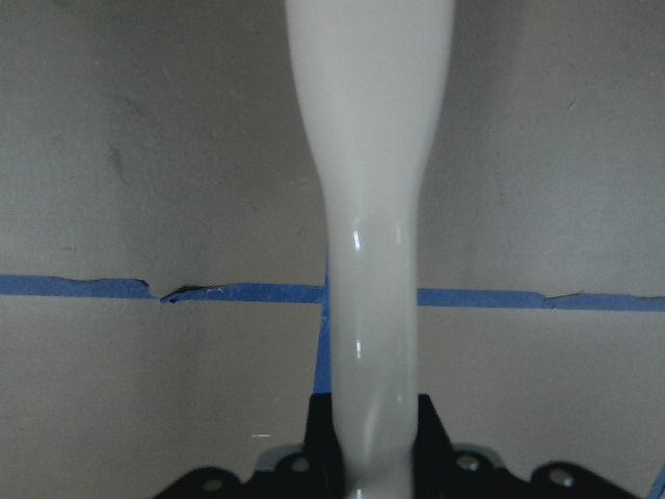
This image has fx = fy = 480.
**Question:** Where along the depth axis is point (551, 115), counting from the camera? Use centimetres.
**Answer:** Point (551, 115) appears at a camera distance of 20.4 centimeters.

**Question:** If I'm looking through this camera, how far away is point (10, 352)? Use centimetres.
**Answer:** The distance from the camera to point (10, 352) comes out to 22.2 centimeters.

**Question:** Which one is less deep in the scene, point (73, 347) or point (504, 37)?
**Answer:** Comparing point (73, 347) and point (504, 37), the smaller distance from the camera belongs to point (504, 37).

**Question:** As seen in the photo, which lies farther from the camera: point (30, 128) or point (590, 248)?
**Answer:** Seen from the camera, of point (30, 128) and point (590, 248) the further one is point (590, 248).

